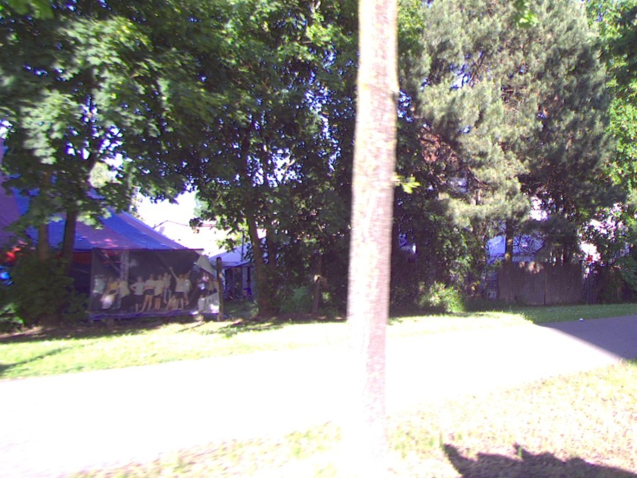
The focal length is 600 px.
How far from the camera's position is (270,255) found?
17.8 m

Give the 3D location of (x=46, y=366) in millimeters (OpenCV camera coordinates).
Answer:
(-2956, 1356, 6848)

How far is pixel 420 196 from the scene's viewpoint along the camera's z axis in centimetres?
1849

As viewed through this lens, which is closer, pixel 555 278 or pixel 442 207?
pixel 442 207

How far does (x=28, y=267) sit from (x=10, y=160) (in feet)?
14.5

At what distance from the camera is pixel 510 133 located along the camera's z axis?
18.4 m

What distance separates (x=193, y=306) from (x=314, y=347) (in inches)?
349

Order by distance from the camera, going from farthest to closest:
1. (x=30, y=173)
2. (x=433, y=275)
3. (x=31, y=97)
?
1. (x=433, y=275)
2. (x=30, y=173)
3. (x=31, y=97)

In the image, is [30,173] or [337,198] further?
[337,198]

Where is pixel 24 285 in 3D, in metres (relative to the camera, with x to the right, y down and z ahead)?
(-6.38, 0.99, 13.77)

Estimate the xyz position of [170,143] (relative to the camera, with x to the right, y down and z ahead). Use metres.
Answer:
(-3.05, -1.91, 12.94)

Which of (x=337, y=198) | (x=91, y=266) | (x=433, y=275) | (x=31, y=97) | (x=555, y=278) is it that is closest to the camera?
(x=31, y=97)

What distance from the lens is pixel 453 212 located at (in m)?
15.6

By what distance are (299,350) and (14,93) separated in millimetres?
5328

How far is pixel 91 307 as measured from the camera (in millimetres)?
14935

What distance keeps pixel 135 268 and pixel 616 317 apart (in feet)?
37.6

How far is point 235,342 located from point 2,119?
13.9 feet

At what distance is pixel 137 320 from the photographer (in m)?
17.0

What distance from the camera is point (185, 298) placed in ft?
53.1

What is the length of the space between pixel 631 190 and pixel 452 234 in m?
7.33

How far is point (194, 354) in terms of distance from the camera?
24.9 feet

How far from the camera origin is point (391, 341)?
8753 millimetres
